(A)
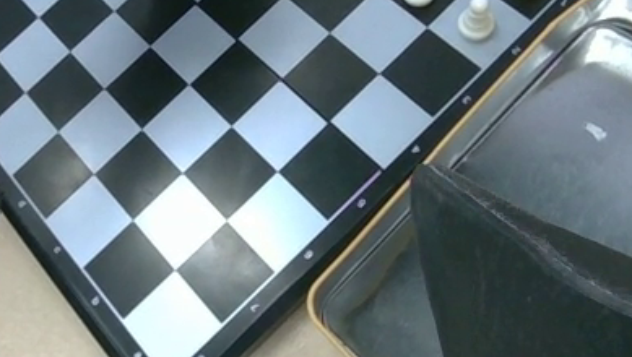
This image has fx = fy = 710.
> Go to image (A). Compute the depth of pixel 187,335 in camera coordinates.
Around 30.4 cm.
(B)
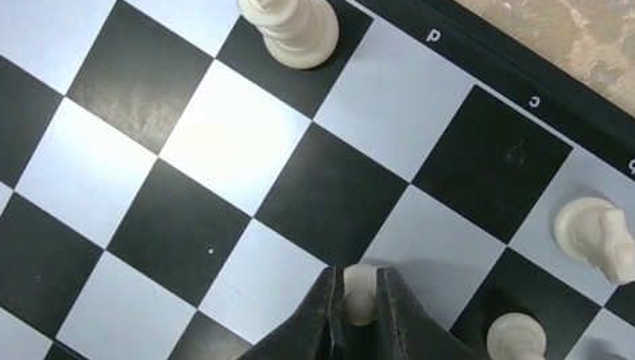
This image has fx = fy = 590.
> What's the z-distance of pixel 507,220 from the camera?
Pixel 507,220 sits about 15.5 cm away.
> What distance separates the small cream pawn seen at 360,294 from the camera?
That's 15.2 cm.
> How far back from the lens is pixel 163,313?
About 17.1 cm from the camera.
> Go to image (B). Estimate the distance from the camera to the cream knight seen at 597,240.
Depth: 13.2 cm.
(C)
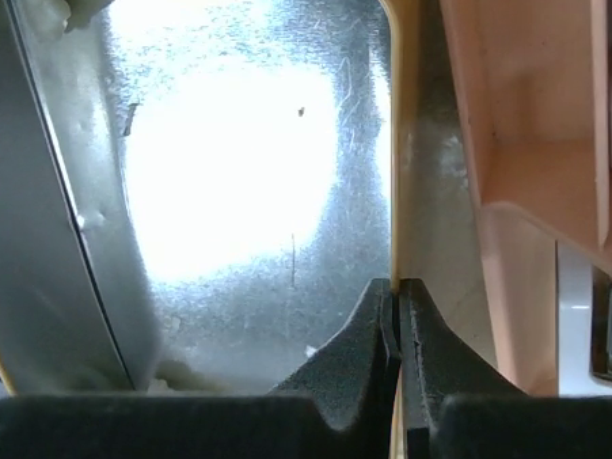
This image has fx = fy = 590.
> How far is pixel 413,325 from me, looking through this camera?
The depth is 10.6 cm.
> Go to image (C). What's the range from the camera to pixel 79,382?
It's roughly 21.2 cm from the lens.
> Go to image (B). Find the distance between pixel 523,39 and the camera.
Roughly 16.8 cm from the viewpoint.
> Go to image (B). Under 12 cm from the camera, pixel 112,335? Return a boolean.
False
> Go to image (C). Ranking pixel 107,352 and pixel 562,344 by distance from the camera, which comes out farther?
Pixel 107,352 is the farther one.
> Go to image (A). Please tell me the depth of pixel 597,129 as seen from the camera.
Close to 32.2 cm.
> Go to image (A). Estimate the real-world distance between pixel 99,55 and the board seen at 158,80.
Somewhere around 3.7 cm.
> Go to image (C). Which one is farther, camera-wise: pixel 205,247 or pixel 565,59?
Pixel 205,247 sits farther back.
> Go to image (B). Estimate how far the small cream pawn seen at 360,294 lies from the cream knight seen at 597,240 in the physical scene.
Approximately 6.0 cm.
